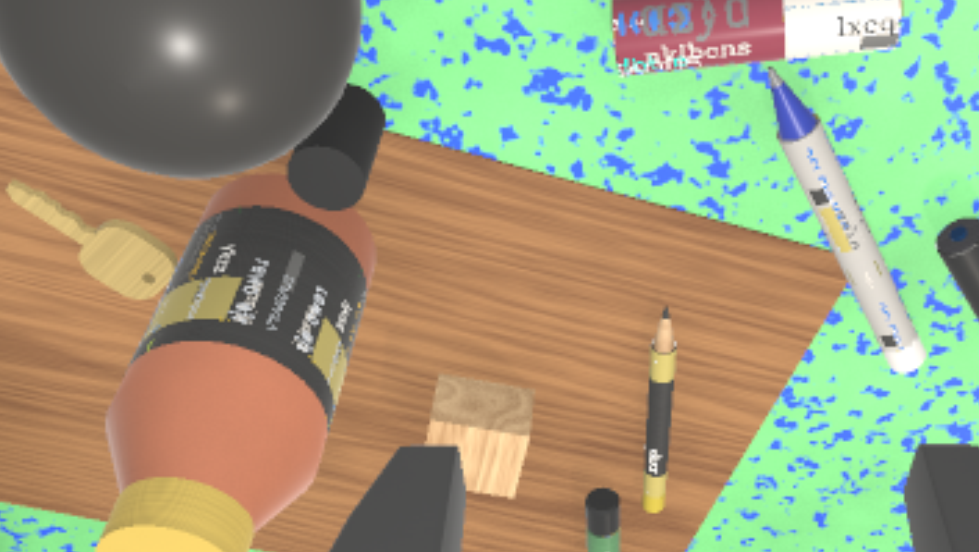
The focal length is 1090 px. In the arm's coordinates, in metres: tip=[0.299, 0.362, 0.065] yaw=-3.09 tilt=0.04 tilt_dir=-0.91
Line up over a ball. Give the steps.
Ball: pixel (170, 1)
Spot straight below the gripper: (674, 32)
Offset right in the image ~ -0.091 m
Offset up in the image ~ 0.031 m
Image right, in the arm's axes = (cos(yaw), sin(yaw)) = (cos(-3.09), sin(-3.09)) = (-0.999, -0.052)
Image up, in the arm's axes = (-sin(yaw), cos(yaw)) = (0.052, -0.999)
Move = offset right * image right + offset up * image up = -0.091 * (-0.999, -0.052) + 0.031 * (0.052, -0.999) = (0.093, -0.026) m
New position = tip + move = (0.299, 0.362) + (0.093, -0.026) = (0.392, 0.336) m
Length of the move = sqrt(0.093**2 + (-0.026)**2) = 0.097 m
Lined up already (within 0.02 m)? 0.097 >= 0.02, so no
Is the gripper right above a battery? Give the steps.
Battery: pixel (755, 20)
Spot straight below the gripper: (674, 32)
Offset right in the image ~ 0.018 m
Offset up in the image ~ 0.003 m
Image right, in the arm's axes = (cos(yaw), sin(yaw)) = (cos(-3.09), sin(-3.09)) = (-0.999, -0.052)
Image up, in the arm's axes = (-sin(yaw), cos(yaw)) = (0.052, -0.999)
Move = offset right * image right + offset up * image up = 0.018 * (-0.999, -0.052) + 0.003 * (0.052, -0.999) = (-0.018, -0.004) m
New position = tip + move = (0.299, 0.362) + (-0.018, -0.004) = (0.281, 0.358) m
Length of the move = sqrt((-0.018)**2 + (-0.004)**2) = 0.018 m
Lined up (within 0.02 m)? 0.018 < 0.02, so yes
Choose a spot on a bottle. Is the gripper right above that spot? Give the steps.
Bottle: pixel (231, 389)
Spot straight below the gripper: (674, 32)
Offset right in the image ~ -0.098 m
Offset up in the image ~ -0.054 m
Image right, in the arm's axes = (cos(yaw), sin(yaw)) = (cos(-3.09), sin(-3.09)) = (-0.999, -0.052)
Image up, in the arm's axes = (-sin(yaw), cos(yaw)) = (0.052, -0.999)
Move = offset right * image right + offset up * image up = -0.098 * (-0.999, -0.052) + (-0.054) * (0.052, -0.999) = (0.095, 0.059) m
New position = tip + move = (0.299, 0.362) + (0.095, 0.059) = (0.394, 0.421) m
Length of the move = sqrt(0.095**2 + 0.059**2) = 0.112 m
Lined up (within 0.02 m)? 0.112 >= 0.02, so no
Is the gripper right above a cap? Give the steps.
Cap: pixel (339, 153)
Spot straight below the gripper: (674, 32)
Offset right in the image ~ -0.079 m
Offset up in the image ~ -0.025 m
Image right, in the arm's axes = (cos(yaw), sin(yaw)) = (cos(-3.09), sin(-3.09)) = (-0.999, -0.052)
Image up, in the arm's axes = (-sin(yaw), cos(yaw)) = (0.052, -0.999)
Move = offset right * image right + offset up * image up = -0.079 * (-0.999, -0.052) + (-0.025) * (0.052, -0.999) = (0.078, 0.029) m
New position = tip + move = (0.299, 0.362) + (0.078, 0.029) = (0.377, 0.391) m
Length of the move = sqrt(0.078**2 + 0.029**2) = 0.083 m
Lined up (within 0.02 m)? 0.083 >= 0.02, so no
